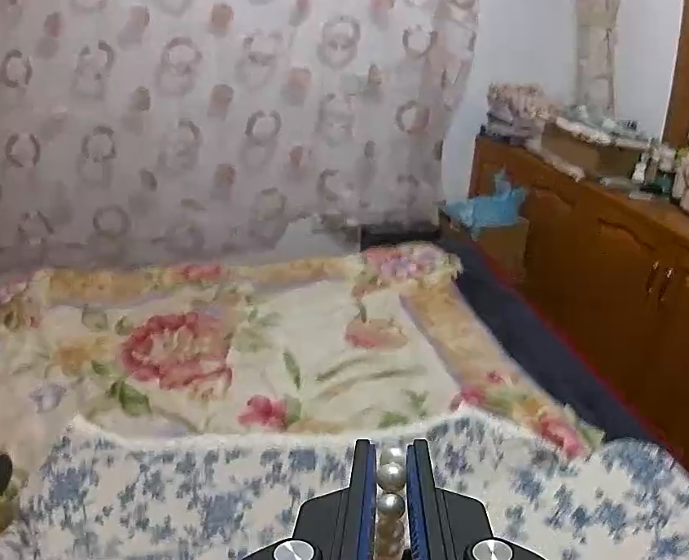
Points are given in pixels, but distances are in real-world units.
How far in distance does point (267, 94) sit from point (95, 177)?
73.9 centimetres

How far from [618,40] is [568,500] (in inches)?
82.16

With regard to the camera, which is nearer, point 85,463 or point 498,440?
point 85,463

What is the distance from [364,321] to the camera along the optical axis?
116.3cm

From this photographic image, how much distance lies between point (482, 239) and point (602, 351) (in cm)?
60.9

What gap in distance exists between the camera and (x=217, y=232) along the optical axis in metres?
2.038

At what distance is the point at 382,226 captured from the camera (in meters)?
2.223

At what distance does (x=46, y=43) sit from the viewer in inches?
57.84

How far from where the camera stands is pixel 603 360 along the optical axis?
1.566m

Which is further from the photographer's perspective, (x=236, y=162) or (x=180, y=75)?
(x=236, y=162)

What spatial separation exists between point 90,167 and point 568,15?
2195mm

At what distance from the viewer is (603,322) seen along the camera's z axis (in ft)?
5.088

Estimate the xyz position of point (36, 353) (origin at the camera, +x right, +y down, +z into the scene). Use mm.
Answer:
(-681, 141, 942)

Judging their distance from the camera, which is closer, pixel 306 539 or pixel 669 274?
pixel 306 539

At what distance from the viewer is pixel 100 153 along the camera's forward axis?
1.731 m

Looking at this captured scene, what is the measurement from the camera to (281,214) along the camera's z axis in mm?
2094

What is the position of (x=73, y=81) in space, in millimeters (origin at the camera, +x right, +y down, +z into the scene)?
(-1019, -759, 1574)

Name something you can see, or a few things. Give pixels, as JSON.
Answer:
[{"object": "white pearl necklace", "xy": [389, 559]}]
